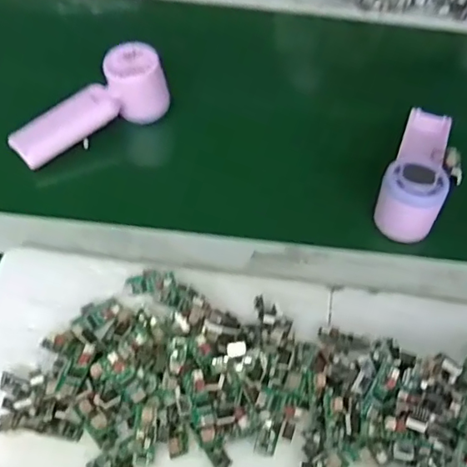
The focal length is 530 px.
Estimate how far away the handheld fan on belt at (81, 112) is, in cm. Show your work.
Endpoints: (9, 135), (164, 72)
Actual span: about 16.6 cm
Apparent span = sqrt((164 - 9)^2 + (135 - 72)^2) = 167 px
Depth = focal length * actual span / apparent span = 530 * 16.6 / 167 = 52.7 cm
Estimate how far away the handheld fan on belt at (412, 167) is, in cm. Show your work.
Endpoints: (447, 116), (395, 242)
Actual span: about 13.0 cm
Apparent span = sqrt((447 - 395)^2 + (242 - 116)^2) = 136 px
Depth = focal length * actual span / apparent span = 530 * 13.0 / 136 = 50.7 cm
